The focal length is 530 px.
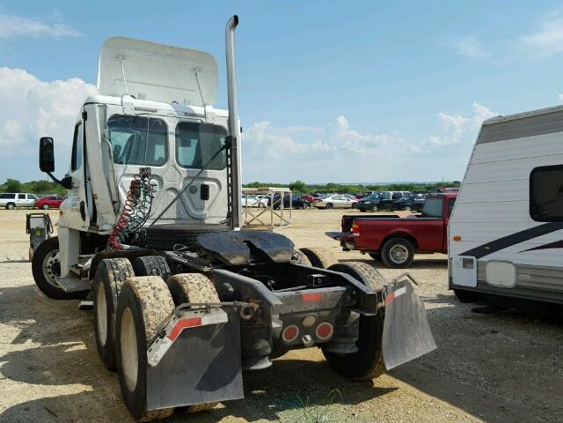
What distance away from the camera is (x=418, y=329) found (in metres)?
4.61

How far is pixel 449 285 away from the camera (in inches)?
306

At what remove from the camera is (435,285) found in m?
10.3

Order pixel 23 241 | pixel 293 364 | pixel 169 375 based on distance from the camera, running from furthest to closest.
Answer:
1. pixel 23 241
2. pixel 293 364
3. pixel 169 375

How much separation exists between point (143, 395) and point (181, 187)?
391cm

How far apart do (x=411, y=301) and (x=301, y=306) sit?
110cm

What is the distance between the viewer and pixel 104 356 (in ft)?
16.6

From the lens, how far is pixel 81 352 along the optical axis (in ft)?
18.9

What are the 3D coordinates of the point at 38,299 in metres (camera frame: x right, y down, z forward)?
(-4.10, 1.47, 8.91)

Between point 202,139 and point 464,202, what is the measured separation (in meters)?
3.81

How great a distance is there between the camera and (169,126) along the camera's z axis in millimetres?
7113

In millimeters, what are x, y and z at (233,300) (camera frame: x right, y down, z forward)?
(-372, 685, 4098)

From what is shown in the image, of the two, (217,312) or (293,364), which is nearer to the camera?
(217,312)

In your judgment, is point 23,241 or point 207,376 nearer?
point 207,376

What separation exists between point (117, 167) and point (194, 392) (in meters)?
3.93

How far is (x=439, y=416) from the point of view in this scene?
13.5 feet

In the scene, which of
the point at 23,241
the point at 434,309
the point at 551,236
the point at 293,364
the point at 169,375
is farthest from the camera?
the point at 23,241

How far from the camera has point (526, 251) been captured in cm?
668

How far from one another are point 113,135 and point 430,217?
28.9 ft

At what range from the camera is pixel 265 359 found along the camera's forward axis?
3896 mm

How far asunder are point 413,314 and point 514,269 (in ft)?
9.56

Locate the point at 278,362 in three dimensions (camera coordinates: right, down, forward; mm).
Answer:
(-32, 1553, 5441)

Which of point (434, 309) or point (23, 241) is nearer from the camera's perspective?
point (434, 309)
